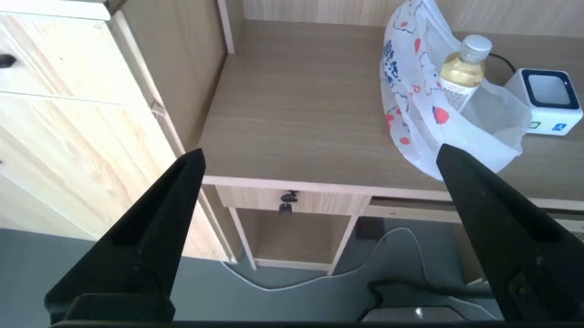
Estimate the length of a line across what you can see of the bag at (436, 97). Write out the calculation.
Real size ~ 29.8 cm
Edge pixels: (384, 39), (500, 169)
Size in the image = sqrt((500 - 384)**2 + (169 - 39)**2) = 174 px
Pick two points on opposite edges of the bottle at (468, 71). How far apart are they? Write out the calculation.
Real size ~ 5.8 cm
Edge pixels: (447, 57), (481, 80)
Size in the image = sqrt((481 - 447)**2 + (80 - 57)**2) = 41 px
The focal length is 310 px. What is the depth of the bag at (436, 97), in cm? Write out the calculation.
Depth = focal length * real size / size in the image = 310 * 29.8 / 174 = 53.1 cm
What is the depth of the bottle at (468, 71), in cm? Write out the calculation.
Depth = focal length * real size / size in the image = 310 * 5.8 / 41 = 43.9 cm
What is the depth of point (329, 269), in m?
1.027
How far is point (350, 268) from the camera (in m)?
1.093
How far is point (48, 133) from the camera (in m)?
0.515
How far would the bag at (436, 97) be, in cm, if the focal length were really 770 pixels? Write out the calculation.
Depth = focal length * real size / size in the image = 770 * 29.8 / 174 = 131.9 cm
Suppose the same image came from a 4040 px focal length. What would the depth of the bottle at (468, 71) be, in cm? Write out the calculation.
Depth = focal length * real size / size in the image = 4040 * 5.8 / 41 = 571.5 cm
